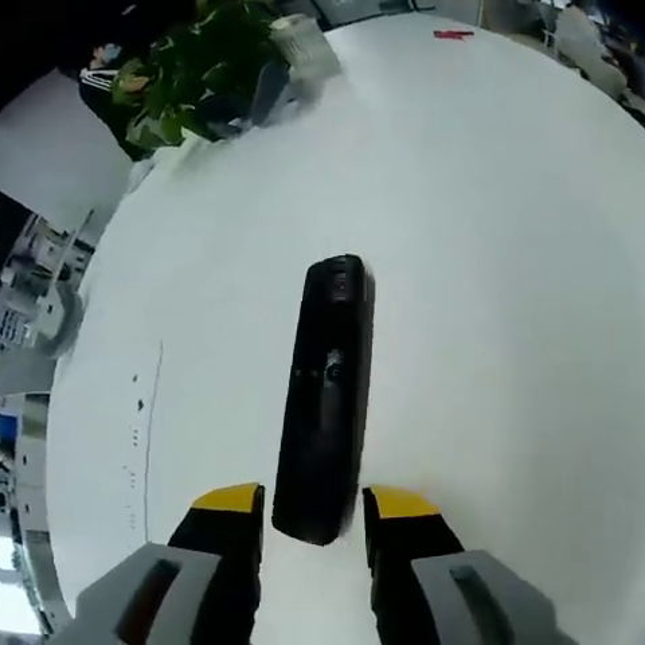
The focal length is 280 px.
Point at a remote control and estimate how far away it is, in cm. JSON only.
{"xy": [327, 393], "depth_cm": 13.6}
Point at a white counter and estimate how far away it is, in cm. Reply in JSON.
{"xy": [518, 269], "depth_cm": 12.3}
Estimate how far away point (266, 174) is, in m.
0.26
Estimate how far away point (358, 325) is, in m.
0.14
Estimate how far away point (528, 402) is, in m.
0.10
